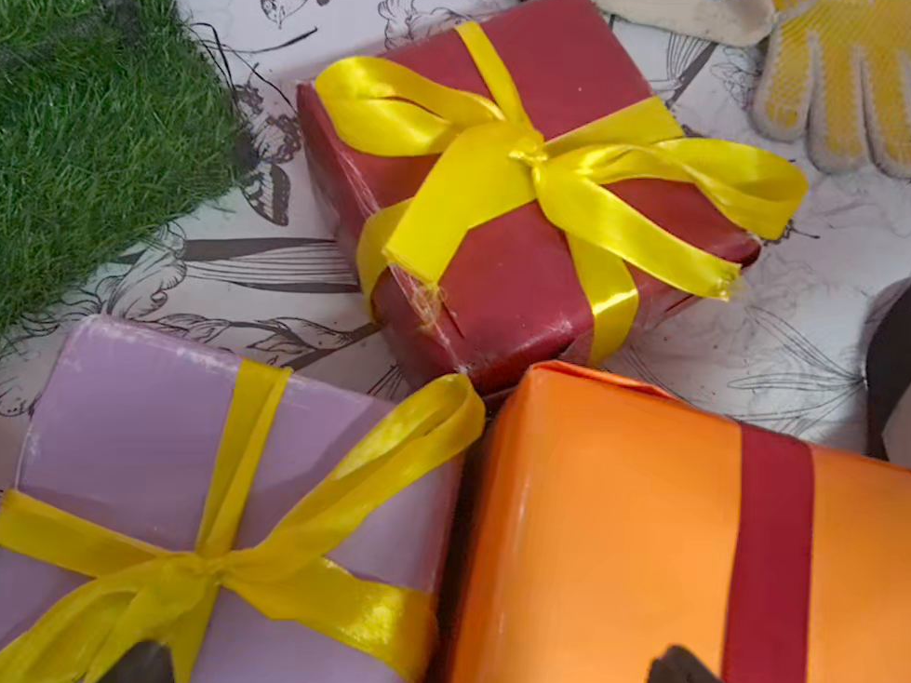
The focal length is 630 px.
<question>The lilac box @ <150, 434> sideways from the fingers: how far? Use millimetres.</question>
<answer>left by 80</answer>
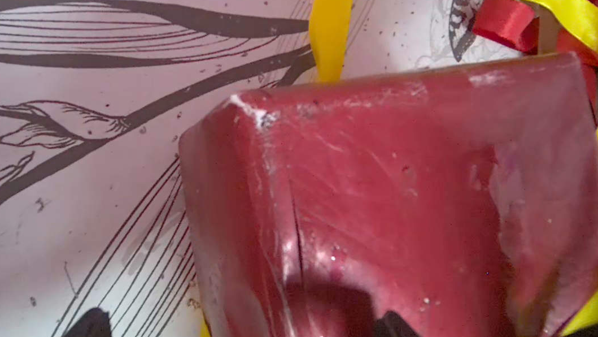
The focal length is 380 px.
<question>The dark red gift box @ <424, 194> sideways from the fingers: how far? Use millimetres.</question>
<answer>right by 48</answer>
